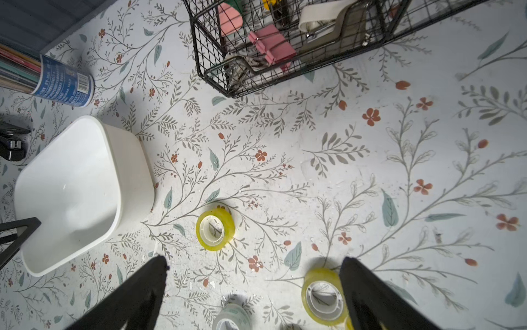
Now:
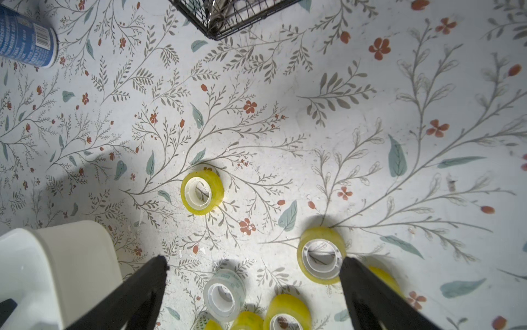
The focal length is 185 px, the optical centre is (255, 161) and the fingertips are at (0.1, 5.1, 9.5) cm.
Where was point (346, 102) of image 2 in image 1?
[344, 158]
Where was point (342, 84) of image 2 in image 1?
[340, 142]
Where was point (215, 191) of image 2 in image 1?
[227, 229]
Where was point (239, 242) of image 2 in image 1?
[247, 278]
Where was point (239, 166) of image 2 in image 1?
[250, 207]
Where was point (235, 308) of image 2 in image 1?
out of view
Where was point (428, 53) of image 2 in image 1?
[411, 124]
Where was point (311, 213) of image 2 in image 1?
[315, 255]
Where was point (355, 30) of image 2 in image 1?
[350, 100]
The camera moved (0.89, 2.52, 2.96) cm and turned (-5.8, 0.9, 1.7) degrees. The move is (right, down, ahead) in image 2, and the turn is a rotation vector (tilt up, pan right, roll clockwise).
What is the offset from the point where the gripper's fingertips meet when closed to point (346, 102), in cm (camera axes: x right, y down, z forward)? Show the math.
Match in image 1: (344, 158)
Lens distortion: small, but non-square pixels can throw off triangulation
Depth ≈ 17.5 cm
Right of the camera ≈ 8.6 cm
Down from the camera ≈ -5.2 cm
Offset = (right, down, depth) − fingertips = (8.6, -5.2, 17.5) − (0.1, 5.1, 9.5) = (8.5, -10.3, 8.0) cm
Would closing now pinch that exact spot? no
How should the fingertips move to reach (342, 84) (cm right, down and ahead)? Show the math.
Match in image 1: (340, 142)
Lens distortion: small, but non-square pixels can throw off triangulation
Depth ≈ 17.5 cm
Right of the camera ≈ 8.2 cm
Down from the camera ≈ -6.8 cm
Offset = (right, down, depth) − fingertips = (8.2, -6.8, 17.5) − (0.1, 5.1, 9.5) = (8.1, -11.9, 8.0) cm
Would closing now pinch that exact spot? no
